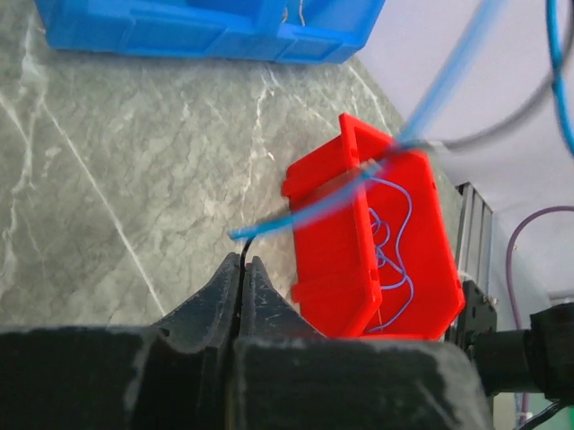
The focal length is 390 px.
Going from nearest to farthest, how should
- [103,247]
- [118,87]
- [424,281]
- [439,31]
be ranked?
[103,247]
[118,87]
[424,281]
[439,31]

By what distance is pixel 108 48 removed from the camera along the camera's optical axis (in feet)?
0.781

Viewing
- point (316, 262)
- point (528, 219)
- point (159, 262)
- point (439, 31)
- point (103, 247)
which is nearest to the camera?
point (103, 247)

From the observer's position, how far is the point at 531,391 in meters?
0.393

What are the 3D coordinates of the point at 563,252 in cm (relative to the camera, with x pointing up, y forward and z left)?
(-6.0, 64.4, -44.2)

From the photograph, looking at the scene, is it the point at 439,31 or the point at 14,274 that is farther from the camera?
the point at 439,31

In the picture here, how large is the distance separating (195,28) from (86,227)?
0.150 m

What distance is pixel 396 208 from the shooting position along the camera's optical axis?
367mm

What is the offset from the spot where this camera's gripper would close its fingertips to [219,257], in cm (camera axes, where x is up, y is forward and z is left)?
(-1.2, 12.2, 3.2)

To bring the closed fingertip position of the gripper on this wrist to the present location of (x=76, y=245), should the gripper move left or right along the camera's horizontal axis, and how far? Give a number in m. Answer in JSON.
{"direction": "left", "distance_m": 0.102}

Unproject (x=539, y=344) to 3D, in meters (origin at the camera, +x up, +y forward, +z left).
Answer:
(-0.125, 0.385, -0.242)

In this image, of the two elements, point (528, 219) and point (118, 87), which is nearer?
point (118, 87)

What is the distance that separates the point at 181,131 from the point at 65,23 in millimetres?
101

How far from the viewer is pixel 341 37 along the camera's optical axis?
1.258 feet

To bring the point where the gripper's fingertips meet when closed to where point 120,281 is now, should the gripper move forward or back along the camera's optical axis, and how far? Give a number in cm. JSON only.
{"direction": "forward", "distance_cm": 7.1}

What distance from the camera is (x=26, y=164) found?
0.204 m

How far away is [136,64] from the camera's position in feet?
0.907

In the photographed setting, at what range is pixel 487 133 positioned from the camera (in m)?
0.565

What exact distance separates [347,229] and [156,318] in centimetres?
13.9

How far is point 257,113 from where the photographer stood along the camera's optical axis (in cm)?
34.9

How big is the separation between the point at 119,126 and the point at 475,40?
0.451 metres

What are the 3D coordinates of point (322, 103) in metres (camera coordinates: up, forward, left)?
(0.122, 0.427, -0.038)

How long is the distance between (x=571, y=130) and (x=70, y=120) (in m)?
0.583

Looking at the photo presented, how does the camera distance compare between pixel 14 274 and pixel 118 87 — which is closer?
pixel 14 274

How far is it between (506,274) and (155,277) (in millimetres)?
552

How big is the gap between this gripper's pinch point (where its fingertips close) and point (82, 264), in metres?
0.115

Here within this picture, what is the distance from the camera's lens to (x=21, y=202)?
19.7cm
